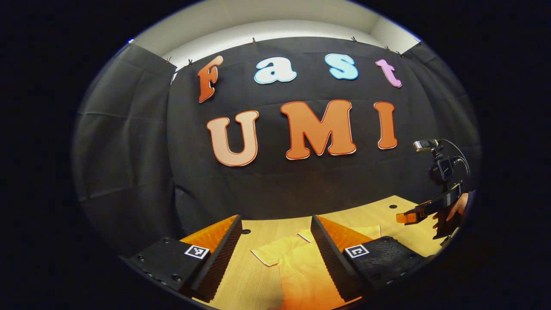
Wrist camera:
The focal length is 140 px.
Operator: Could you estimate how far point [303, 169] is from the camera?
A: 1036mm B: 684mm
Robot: B: 684mm
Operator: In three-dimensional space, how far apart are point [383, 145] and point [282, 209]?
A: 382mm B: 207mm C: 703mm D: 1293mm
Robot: C: 703mm
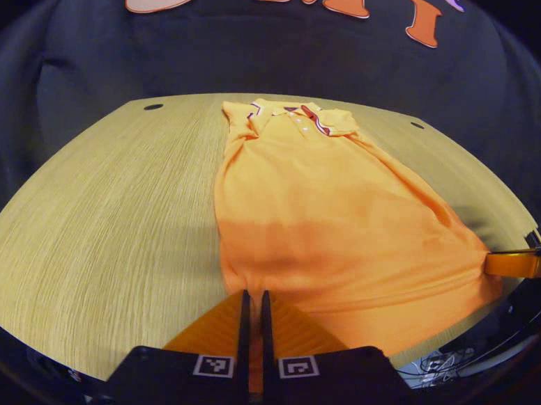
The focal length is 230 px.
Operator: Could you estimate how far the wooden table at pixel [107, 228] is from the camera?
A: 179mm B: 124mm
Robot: A: 179mm
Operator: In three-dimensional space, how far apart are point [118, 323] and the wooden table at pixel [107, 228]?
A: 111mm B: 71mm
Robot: A: 111mm
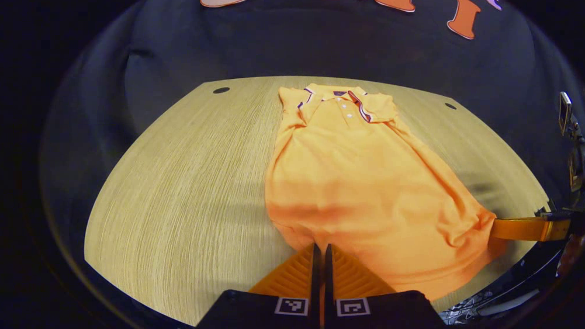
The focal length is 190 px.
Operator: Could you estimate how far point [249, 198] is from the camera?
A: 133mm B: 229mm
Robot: B: 229mm
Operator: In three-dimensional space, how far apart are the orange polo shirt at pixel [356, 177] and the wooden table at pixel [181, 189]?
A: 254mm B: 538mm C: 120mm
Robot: A: 254mm
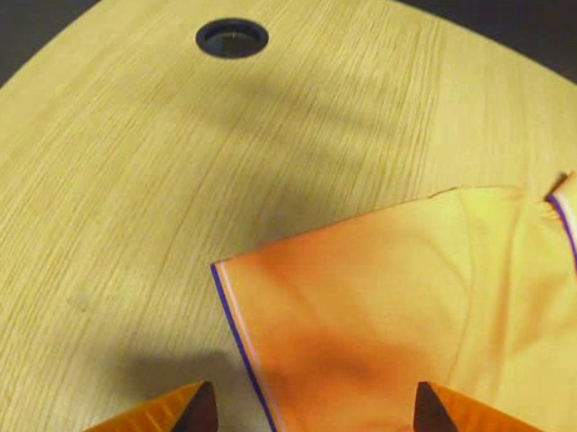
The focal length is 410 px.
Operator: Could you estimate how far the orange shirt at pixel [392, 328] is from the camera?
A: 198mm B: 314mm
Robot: A: 198mm
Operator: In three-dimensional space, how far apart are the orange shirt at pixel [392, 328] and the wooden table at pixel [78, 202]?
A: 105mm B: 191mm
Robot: B: 191mm
